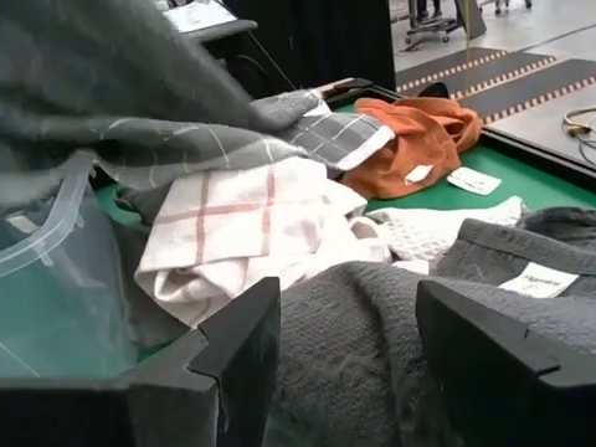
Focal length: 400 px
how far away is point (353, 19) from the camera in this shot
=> Around 78.2in.
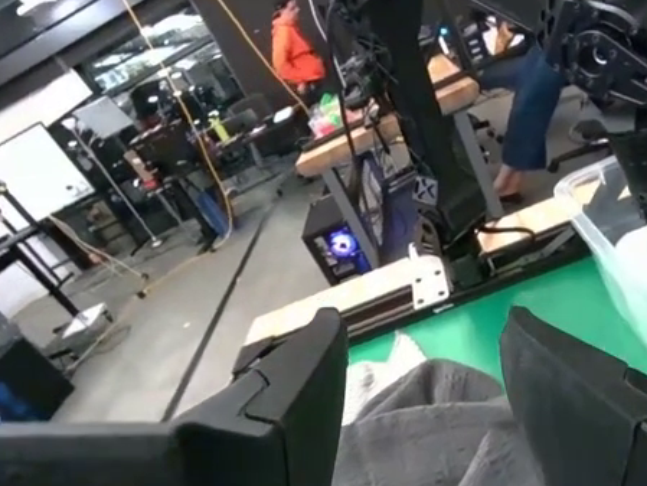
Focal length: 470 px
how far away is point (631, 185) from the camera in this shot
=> Around 11.8in.
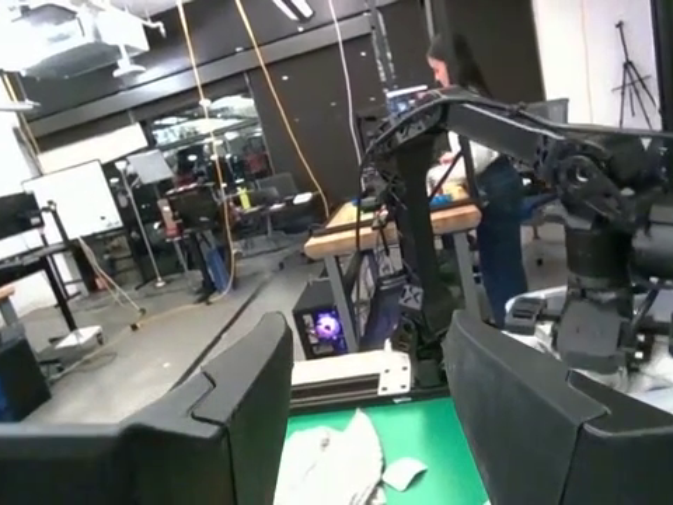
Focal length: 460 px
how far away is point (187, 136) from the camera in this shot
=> Around 203.0in.
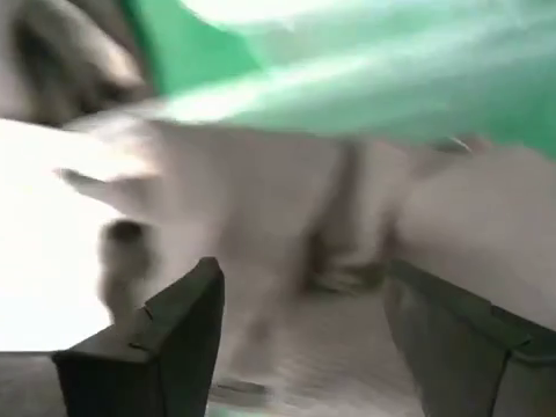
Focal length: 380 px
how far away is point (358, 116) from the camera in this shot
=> Around 11.5in.
